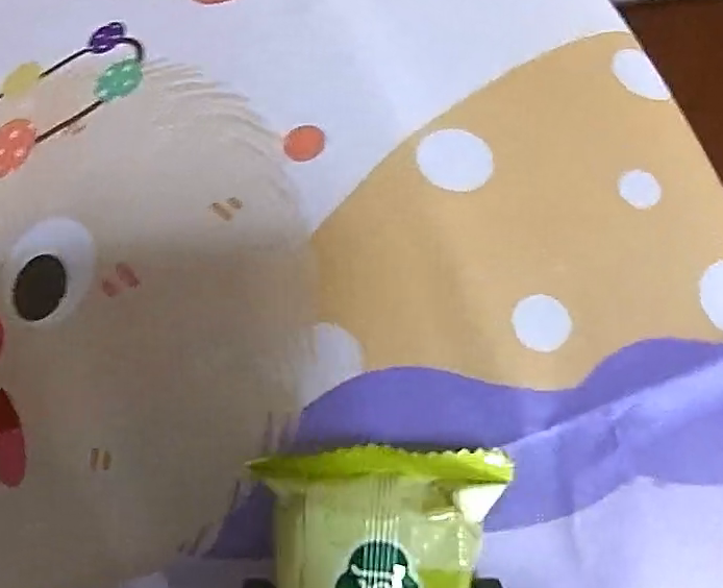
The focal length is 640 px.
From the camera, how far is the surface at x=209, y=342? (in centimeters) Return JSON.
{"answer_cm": 14.1}
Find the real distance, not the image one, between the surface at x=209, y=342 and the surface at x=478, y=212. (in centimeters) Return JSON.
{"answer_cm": 6.8}
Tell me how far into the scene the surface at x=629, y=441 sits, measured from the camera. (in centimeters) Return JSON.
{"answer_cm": 12.4}
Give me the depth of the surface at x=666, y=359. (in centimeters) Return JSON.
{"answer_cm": 12.9}
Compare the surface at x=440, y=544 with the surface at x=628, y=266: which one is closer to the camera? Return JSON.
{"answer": "surface at x=440, y=544"}
